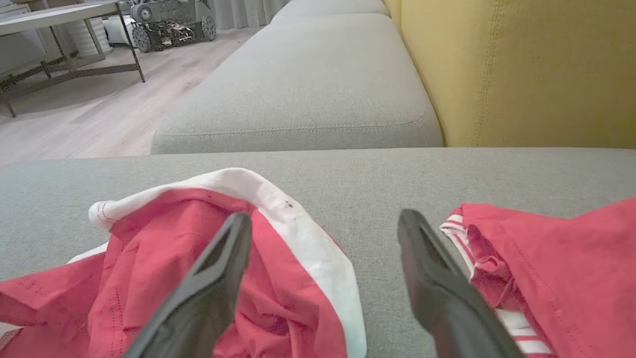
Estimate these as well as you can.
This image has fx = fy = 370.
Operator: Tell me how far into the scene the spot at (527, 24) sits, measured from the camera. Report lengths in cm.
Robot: about 48.7 centimeters
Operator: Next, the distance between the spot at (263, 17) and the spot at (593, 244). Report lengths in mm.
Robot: about 3919 millimeters
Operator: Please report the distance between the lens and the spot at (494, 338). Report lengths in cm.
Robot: about 6.6 centimeters
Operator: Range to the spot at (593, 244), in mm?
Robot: about 228 millimeters
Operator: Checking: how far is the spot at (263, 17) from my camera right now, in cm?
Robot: about 370.9 centimeters
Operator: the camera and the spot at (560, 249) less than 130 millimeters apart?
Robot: no
